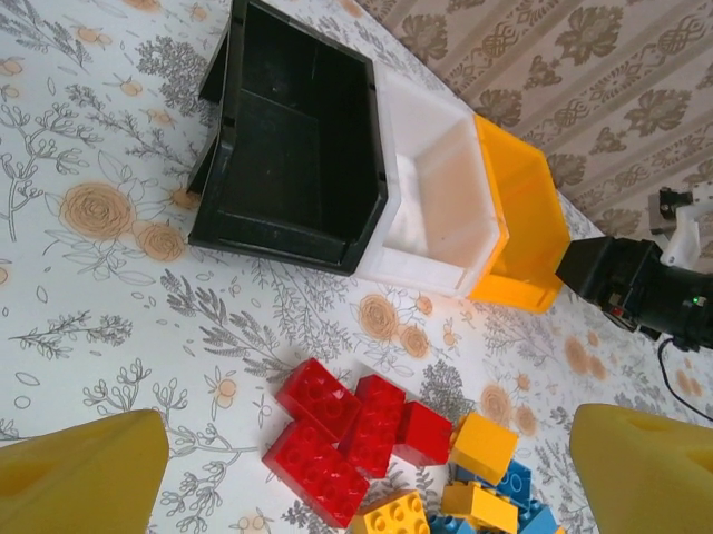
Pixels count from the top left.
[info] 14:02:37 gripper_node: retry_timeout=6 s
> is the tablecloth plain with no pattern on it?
no, it has a floral pattern
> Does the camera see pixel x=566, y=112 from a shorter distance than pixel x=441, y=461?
nope
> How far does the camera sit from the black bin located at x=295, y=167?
0.375 meters
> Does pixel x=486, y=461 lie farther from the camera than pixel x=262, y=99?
nope
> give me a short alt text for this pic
toy bricks and open bins on a table, with a robot arm nearby
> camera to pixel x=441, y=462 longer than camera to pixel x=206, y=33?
nope
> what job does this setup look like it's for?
sorting toy bricks into bins
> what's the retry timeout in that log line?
6 s
